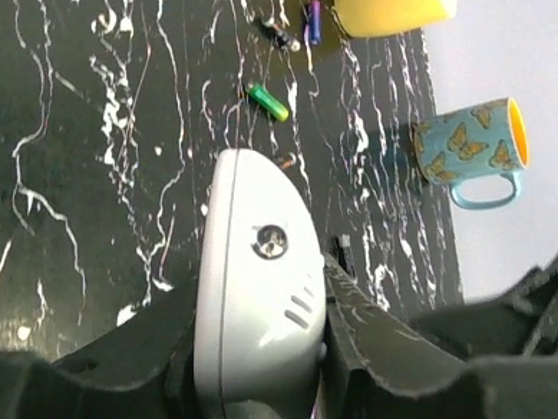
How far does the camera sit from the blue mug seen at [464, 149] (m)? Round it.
0.65
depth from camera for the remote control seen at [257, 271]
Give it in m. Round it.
0.08
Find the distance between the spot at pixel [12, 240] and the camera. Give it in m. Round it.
0.24
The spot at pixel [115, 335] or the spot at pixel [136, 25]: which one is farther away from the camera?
spot at pixel [136, 25]
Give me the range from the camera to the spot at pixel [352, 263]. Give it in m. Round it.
0.50
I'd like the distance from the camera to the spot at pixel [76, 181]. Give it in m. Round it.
0.27
